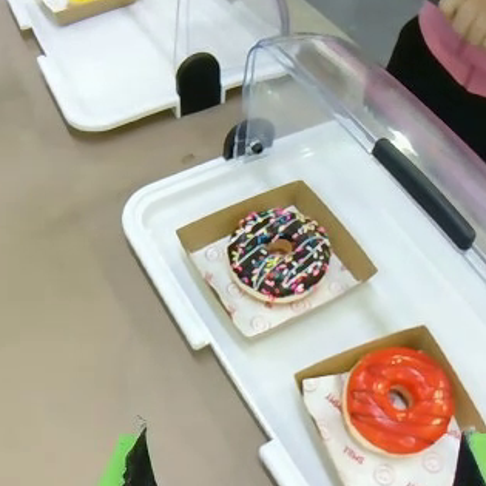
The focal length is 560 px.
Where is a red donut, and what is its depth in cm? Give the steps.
Location: (400, 425)
Edges: (398, 347), (398, 454)
Apparent size = 454 - 347 = 107 px
Actual size ≈ 8.9 cm
Distance = focal length · actual size / apparent size = 560 · 8.9 / 107 = 46.6 cm
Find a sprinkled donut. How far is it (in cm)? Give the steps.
Location: (280, 252)
Edges: (236, 228), (318, 280)
Apparent size = √((318 - 236)² + (280 - 228)²) = 97 px
Actual size ≈ 8.9 cm
Distance = focal length · actual size / apparent size = 560 · 8.9 / 97 = 51.4 cm
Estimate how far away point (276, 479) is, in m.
0.406
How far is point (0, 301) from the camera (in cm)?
47.8
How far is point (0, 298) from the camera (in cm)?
48.0
